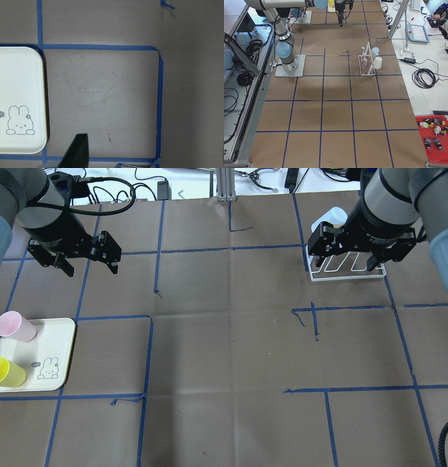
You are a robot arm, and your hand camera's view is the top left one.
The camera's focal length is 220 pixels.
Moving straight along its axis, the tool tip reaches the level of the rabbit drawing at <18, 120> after 28.8 centimeters.
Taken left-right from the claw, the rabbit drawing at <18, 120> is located 26.9 centimeters left.
